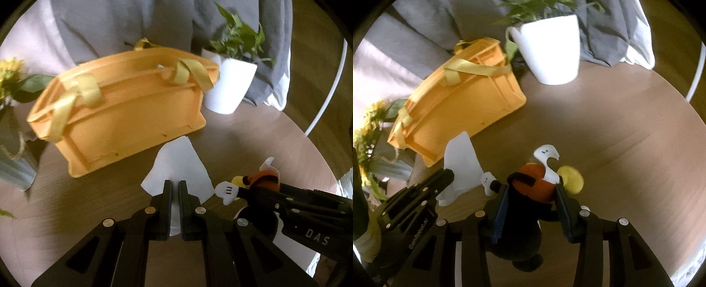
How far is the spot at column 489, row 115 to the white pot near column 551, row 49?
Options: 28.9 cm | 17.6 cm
17.6 cm
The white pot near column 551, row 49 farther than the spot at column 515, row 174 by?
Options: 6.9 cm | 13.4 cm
6.9 cm
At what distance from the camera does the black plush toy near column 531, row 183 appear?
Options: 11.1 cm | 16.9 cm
11.1 cm
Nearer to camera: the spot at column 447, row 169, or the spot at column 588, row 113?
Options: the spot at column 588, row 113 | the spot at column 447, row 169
the spot at column 447, row 169
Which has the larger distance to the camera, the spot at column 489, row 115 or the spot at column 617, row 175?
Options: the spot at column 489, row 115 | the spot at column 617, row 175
the spot at column 489, row 115
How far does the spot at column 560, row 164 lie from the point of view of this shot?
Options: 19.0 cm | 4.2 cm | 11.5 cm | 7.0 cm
19.0 cm
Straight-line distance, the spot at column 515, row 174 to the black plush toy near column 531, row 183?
1.7 cm.
